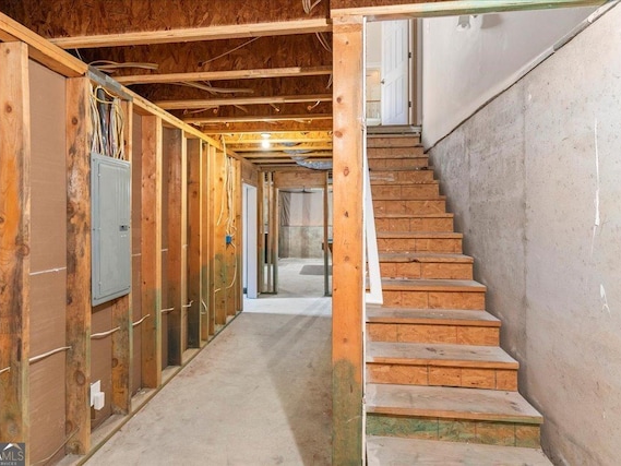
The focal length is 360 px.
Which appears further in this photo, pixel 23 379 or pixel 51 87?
pixel 51 87

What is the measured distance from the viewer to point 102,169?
197 cm

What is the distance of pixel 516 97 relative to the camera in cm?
200

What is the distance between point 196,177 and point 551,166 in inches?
112

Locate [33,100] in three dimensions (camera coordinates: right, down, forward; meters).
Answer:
(-1.31, -0.63, 1.66)

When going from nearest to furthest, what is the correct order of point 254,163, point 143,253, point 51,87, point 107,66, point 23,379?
point 23,379
point 51,87
point 107,66
point 143,253
point 254,163

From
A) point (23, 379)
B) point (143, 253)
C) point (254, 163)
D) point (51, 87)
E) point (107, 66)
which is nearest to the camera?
point (23, 379)

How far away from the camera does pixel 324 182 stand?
604cm

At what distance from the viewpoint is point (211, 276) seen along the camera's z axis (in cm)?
390

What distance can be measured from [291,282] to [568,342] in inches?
234

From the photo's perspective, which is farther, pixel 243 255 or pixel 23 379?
pixel 243 255

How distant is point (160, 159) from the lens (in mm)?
2645

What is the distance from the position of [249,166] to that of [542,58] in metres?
4.17

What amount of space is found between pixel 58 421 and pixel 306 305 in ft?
12.5

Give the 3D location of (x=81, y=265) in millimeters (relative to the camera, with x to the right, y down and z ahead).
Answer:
(-1219, 174, 1871)

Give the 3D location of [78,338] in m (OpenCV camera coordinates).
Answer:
(-1.23, 0.56, 1.86)

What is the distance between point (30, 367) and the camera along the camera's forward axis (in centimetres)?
162

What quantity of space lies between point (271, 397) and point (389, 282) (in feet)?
3.94

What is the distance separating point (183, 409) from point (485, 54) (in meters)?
3.23

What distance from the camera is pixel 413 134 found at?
4551 mm

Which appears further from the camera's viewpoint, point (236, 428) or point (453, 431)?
point (236, 428)

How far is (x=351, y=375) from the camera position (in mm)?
1574

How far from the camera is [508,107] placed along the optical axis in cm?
210
